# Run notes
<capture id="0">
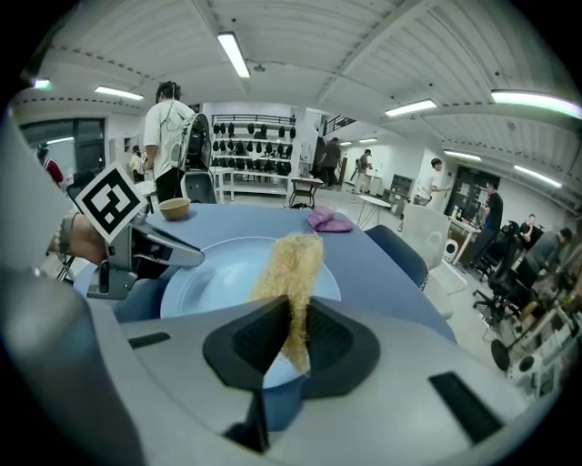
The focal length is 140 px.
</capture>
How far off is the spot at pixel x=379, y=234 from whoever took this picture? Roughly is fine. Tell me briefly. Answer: The camera is 0.4 metres from the spot at pixel x=379, y=234.
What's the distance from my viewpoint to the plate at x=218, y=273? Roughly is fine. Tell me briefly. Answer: The camera is 0.2 metres from the plate at x=218, y=273.
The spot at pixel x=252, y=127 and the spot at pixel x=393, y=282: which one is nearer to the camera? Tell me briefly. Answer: The spot at pixel x=393, y=282, by the look of it.
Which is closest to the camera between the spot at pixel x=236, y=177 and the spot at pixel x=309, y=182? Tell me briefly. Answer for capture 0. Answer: That's the spot at pixel x=309, y=182.
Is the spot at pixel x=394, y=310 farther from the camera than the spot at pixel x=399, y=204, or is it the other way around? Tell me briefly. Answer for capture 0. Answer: The spot at pixel x=399, y=204.
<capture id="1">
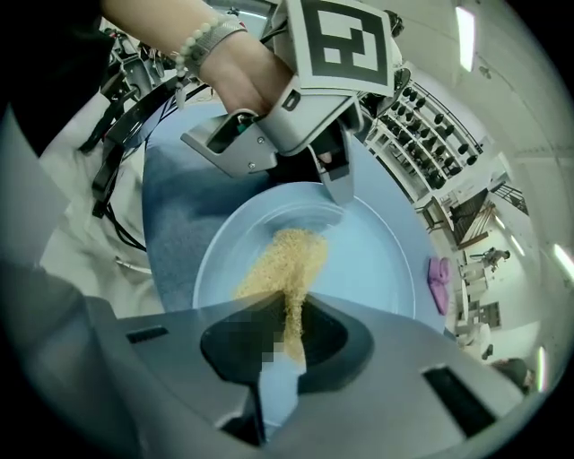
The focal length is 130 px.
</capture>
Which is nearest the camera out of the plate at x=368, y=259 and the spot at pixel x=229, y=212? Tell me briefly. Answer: The nearer one is the spot at pixel x=229, y=212.
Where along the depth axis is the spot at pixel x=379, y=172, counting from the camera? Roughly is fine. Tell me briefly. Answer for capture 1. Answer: The camera is 0.4 metres from the spot at pixel x=379, y=172.
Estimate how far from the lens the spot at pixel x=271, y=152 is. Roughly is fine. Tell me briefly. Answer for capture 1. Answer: Close to 0.1 metres.
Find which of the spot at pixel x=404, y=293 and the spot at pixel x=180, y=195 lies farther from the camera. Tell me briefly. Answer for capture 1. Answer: the spot at pixel x=404, y=293
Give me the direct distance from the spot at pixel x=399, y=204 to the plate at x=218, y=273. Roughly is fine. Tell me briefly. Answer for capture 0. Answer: approx 4.5 metres
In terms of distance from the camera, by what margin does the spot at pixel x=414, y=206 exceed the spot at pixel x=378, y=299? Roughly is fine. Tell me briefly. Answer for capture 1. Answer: The spot at pixel x=414, y=206 is 2.1 metres farther back.
